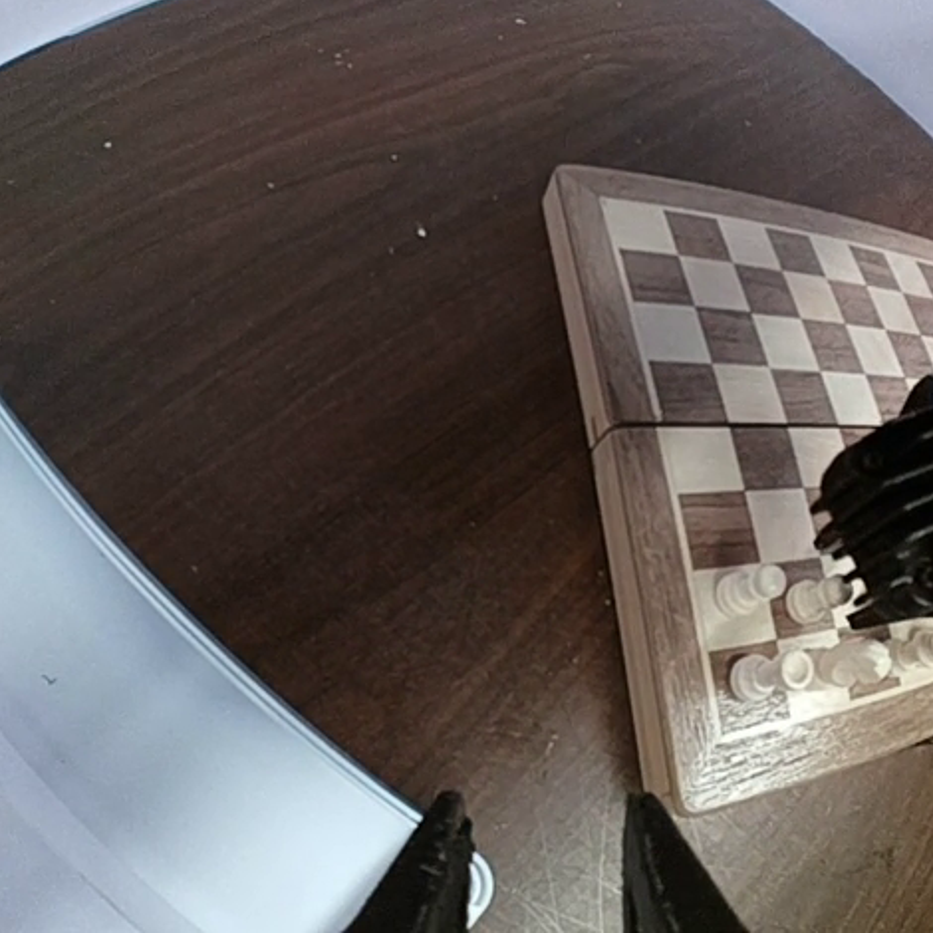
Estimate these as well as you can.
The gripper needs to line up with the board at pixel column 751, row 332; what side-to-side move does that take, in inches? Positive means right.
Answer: 3.6
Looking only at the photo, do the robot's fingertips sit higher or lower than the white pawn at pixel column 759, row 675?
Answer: lower
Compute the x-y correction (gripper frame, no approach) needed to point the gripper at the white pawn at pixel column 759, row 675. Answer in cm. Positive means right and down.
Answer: (7.6, 7.1)
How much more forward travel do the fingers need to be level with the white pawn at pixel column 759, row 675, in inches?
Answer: 4.5
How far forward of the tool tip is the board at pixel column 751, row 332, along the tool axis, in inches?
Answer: 9.0
